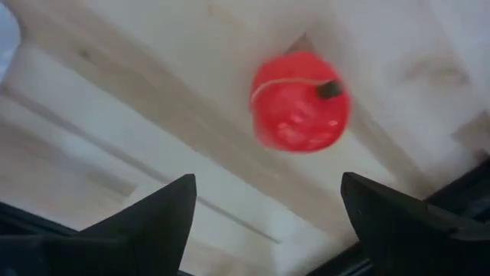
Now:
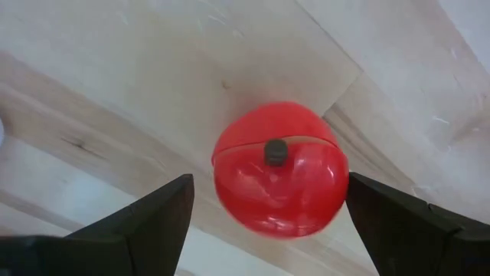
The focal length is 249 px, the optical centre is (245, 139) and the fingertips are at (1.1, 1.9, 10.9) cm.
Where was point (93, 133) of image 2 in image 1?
[97, 45]
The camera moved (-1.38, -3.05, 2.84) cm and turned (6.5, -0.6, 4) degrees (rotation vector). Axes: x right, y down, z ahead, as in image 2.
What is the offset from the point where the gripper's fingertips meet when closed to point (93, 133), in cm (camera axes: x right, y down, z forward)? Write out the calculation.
In image 1: (97, 45)
Lens distortion: small
Without the rotation = (97, 45) rotated by (-6.5, 0.6, -4) degrees = (100, 86)
Disparity in y = 86 − 133 = -47 px
Pixels from centre = 86 − 139 = -53 px
Depth = (focal length × move down − pixels from centre × move ahead) ÷ disparity = (249 × (-3.05) − (-53) × 2.84) ÷ (-47) = (-759.45 − (-150.52)) ÷ (-47) = -608.93 ÷ (-47) = 13.0 cm
Right of the camera = (x − centre x) × depth ÷ focal length = (93 − 245) × 13.0 ÷ 249 = -7.9 cm
Down from the camera = (y − centre y) × depth ÷ focal length = (133 − 139) × 13.0 ÷ 249 = -0.3 cm
Offset = (right, down, depth) − fingertips = (-7.9, -0.3, 13.0) − (1.1, 1.9, 10.9) = (-9.0, -2.2, 2.1) cm
Between the fingers? no
